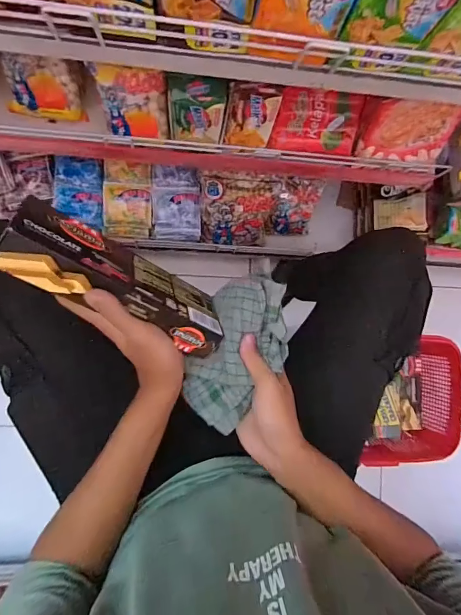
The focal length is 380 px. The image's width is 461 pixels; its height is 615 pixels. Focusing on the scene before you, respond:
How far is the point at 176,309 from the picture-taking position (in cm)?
36.3

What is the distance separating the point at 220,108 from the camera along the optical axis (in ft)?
1.710

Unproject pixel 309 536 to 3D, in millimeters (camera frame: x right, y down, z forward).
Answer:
(73, 210, 344)

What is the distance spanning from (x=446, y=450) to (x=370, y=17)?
2.937ft

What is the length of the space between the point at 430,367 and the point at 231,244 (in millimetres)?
585

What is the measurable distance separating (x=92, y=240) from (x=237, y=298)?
0.152m

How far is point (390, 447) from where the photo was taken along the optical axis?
2.904 ft

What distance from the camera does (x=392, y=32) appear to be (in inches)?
13.53

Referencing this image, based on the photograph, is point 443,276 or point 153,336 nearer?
point 153,336

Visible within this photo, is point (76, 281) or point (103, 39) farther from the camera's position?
point (103, 39)

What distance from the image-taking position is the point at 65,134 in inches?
24.40

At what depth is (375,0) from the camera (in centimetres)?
30.8

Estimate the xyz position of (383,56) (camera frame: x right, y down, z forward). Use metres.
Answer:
(0.151, -0.248, 0.371)

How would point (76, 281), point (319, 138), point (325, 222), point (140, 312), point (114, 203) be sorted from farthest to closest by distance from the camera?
1. point (325, 222)
2. point (114, 203)
3. point (319, 138)
4. point (140, 312)
5. point (76, 281)

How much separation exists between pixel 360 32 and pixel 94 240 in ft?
1.025

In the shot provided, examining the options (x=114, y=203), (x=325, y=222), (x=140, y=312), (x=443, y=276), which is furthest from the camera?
(x=443, y=276)

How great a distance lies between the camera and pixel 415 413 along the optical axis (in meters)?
0.954

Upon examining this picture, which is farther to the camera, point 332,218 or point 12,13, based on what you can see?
point 332,218

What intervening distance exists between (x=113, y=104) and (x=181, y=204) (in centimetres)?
29.8

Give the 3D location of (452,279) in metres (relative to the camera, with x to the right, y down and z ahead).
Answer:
(0.752, -0.095, 1.271)

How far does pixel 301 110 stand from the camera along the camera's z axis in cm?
57.3

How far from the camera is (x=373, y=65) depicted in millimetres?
384

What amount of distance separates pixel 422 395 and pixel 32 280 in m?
0.947
